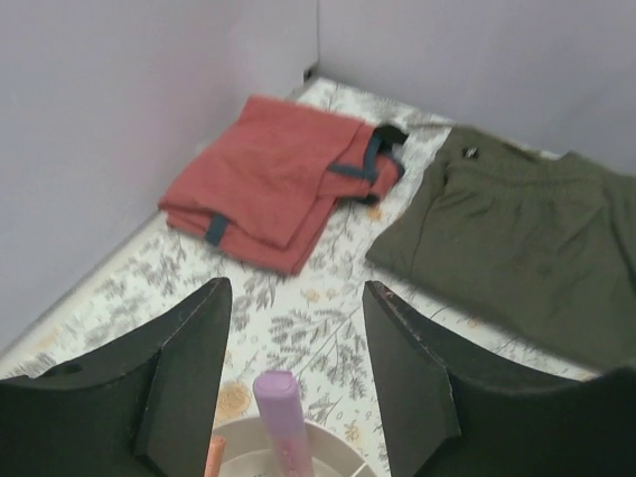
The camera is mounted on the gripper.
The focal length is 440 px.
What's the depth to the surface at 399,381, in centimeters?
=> Approx. 9.9 centimeters.
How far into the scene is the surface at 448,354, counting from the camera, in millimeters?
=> Approx. 86 millimeters.
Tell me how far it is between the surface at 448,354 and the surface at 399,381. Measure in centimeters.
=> Approx. 1.8 centimeters.
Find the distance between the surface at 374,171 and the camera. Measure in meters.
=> Approx. 0.493 meters.
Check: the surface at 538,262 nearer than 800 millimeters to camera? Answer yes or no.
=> Yes.
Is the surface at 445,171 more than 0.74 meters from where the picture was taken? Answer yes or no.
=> No.
